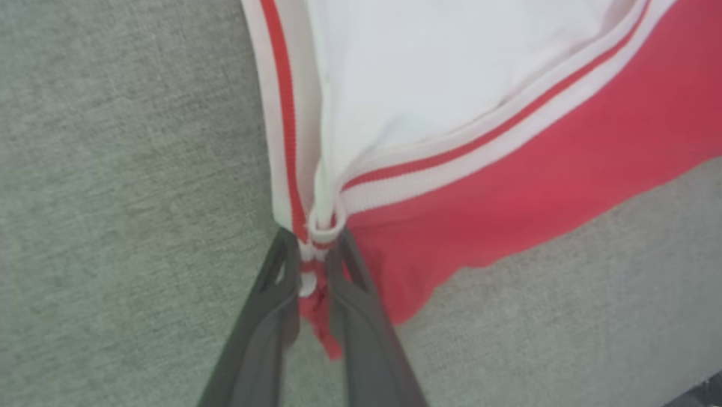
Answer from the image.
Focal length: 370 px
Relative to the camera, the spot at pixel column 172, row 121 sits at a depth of 9.5cm.
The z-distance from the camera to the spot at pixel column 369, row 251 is 11.0cm.
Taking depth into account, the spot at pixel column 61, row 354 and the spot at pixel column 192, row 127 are 7.4cm apart.
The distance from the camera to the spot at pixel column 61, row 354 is 9.3cm.
